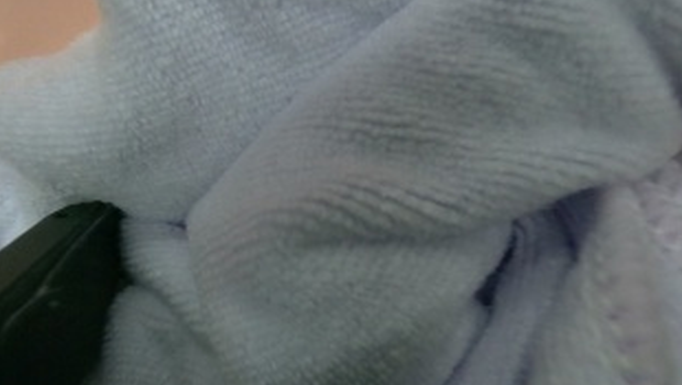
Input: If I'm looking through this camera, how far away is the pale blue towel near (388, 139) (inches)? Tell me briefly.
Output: In this image, the depth of the pale blue towel near (388, 139) is roughly 2.4 in.
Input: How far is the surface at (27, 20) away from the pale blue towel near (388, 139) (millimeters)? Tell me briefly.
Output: From the surface at (27, 20) to the pale blue towel near (388, 139) it is 113 mm.
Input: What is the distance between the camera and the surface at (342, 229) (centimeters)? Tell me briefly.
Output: The surface at (342, 229) appears at a camera distance of 6.3 cm.
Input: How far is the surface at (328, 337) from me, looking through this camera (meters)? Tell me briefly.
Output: Seen from the camera, the surface at (328, 337) lies at a depth of 0.066 m.
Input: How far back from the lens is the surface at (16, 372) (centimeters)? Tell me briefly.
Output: Measured from the camera, the surface at (16, 372) is 6.0 cm away.
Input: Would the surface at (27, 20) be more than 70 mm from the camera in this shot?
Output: yes
